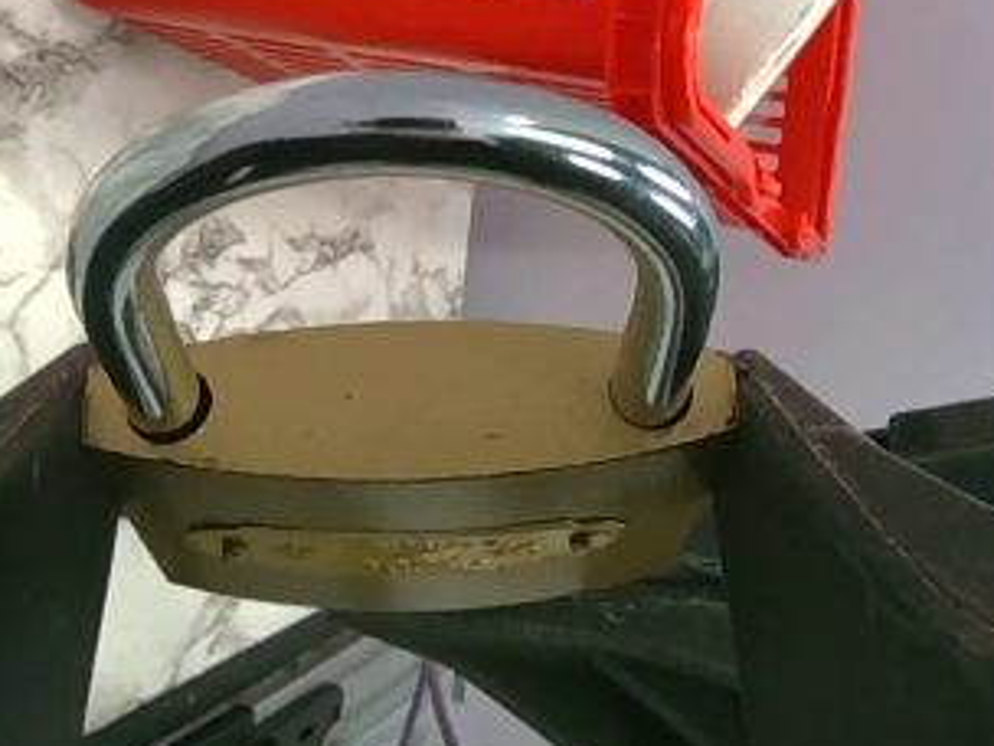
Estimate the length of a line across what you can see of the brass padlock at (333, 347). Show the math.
Physical size ≈ 5.6 cm
Opposite edges: (107, 366), (710, 316)
Size in the image = √((710 - 107)² + (366 - 316)²) = 605 px
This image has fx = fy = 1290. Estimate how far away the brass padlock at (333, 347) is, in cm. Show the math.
Distance = focal length × physical size / size in the image = 1290 × 5.6 / 605 = 11.9 cm
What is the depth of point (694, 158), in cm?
39.7
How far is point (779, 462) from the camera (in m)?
0.107
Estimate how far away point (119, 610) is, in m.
0.540
